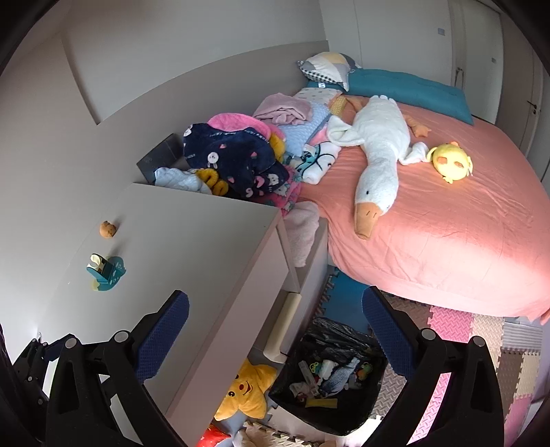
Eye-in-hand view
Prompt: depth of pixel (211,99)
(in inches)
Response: Roughly 27.4 in.

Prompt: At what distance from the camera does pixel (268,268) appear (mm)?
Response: Roughly 337 mm.

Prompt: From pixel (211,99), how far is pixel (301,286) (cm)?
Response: Roughly 76.4 cm.

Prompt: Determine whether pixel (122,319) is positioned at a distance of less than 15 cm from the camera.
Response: No.

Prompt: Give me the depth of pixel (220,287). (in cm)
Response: Roughly 25.7 cm.

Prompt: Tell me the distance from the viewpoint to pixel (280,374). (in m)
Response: Roughly 0.602 m.

